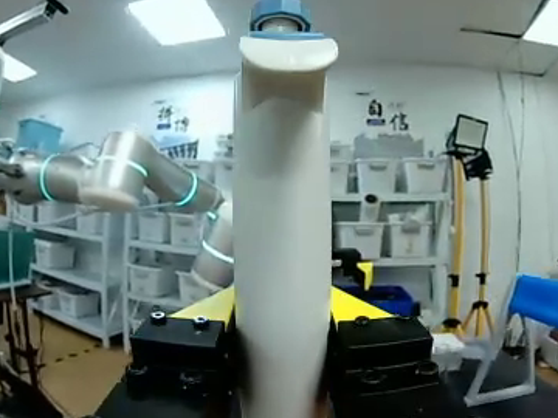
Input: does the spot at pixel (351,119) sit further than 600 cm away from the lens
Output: no
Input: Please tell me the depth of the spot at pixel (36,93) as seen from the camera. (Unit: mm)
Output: The depth is 3371 mm.
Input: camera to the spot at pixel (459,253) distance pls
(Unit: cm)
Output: Roughly 180.3 cm from the viewpoint.
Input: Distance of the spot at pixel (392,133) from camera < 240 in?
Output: yes
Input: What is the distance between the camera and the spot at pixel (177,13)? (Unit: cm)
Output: Depth: 200.1 cm.
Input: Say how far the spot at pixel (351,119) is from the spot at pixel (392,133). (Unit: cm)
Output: Close to 37.6 cm.
